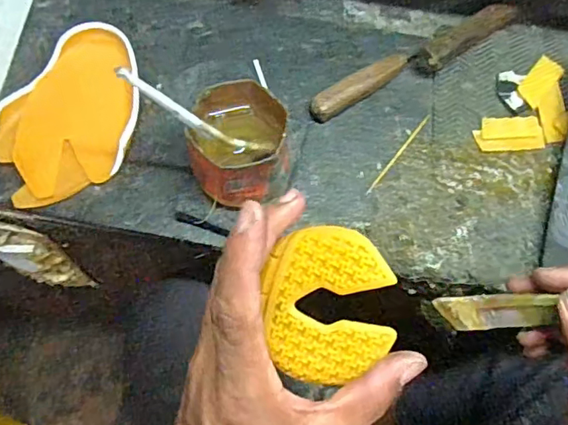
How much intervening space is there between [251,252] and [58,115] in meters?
0.351

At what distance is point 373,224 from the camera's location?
1.520 feet

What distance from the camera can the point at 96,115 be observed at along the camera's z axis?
18.87 inches

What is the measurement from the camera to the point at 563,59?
50.2cm

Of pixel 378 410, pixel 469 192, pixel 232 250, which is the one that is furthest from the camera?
pixel 469 192

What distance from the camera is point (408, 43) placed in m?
0.536

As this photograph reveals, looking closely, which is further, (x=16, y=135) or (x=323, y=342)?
(x=16, y=135)

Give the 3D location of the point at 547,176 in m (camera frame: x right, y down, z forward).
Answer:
(0.239, -0.032, 0.467)

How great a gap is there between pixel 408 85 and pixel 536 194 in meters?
0.158

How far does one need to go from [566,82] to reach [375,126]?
185 millimetres

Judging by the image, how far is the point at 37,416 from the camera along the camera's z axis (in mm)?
983

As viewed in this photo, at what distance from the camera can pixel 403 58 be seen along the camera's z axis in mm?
502

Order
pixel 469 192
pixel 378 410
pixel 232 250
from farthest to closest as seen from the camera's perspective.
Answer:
pixel 469 192 > pixel 378 410 > pixel 232 250

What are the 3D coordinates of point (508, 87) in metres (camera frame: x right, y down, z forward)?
(0.216, -0.120, 0.493)

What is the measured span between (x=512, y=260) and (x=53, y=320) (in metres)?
0.885

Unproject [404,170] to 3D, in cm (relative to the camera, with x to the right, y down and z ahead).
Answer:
(11.3, -4.0, 48.3)

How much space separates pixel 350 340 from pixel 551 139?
1.067 ft

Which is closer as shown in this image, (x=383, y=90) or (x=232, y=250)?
(x=232, y=250)

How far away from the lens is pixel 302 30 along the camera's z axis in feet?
1.744

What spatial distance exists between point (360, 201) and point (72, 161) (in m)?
0.267

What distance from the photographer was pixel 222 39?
1.730 feet

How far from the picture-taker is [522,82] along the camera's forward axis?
1.615ft

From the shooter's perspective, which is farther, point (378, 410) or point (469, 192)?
point (469, 192)
